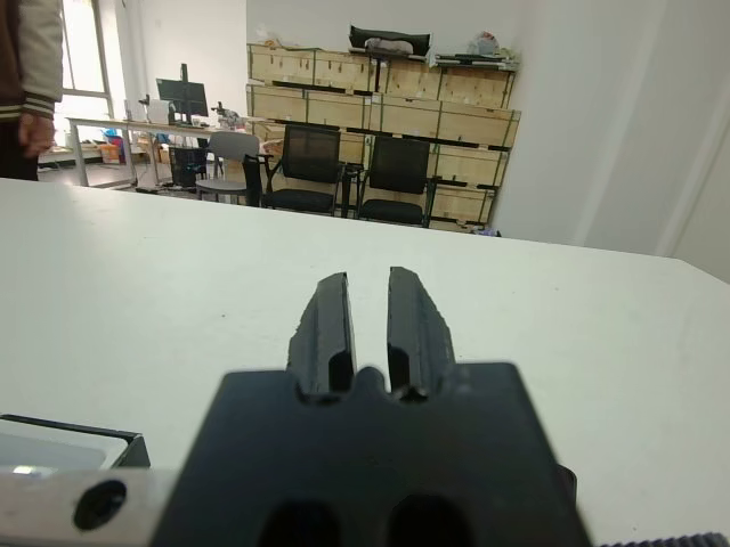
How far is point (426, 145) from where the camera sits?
2395 mm

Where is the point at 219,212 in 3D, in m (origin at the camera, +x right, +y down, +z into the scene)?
(-0.269, -0.137, 0.578)

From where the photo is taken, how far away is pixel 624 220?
222.1 centimetres

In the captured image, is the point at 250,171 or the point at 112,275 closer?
the point at 112,275

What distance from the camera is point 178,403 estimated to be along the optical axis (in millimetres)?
196

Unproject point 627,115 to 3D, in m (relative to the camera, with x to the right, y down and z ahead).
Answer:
(1.530, -1.080, 2.038)

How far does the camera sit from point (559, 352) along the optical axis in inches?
11.41

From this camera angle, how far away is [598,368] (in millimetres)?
275

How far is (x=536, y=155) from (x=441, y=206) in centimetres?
72.3

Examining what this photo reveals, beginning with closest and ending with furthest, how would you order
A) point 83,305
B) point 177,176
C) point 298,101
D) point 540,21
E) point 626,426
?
point 626,426, point 83,305, point 540,21, point 298,101, point 177,176

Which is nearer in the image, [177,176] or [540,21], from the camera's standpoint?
[540,21]

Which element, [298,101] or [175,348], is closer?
[175,348]

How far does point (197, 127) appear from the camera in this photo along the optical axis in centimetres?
281.6

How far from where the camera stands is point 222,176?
8.033 feet

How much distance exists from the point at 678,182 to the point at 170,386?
2815 millimetres

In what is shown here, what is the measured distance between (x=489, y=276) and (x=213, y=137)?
245.7cm

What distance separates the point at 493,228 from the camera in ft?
8.517

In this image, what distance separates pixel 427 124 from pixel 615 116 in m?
1.185

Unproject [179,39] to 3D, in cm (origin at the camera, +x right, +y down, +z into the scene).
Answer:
(-183.0, -235.0, 308.6)

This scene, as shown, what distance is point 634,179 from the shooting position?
2120mm

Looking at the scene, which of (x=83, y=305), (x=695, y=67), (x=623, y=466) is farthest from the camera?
(x=695, y=67)

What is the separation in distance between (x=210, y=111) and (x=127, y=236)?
3471 mm

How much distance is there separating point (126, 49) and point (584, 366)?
4.638 metres
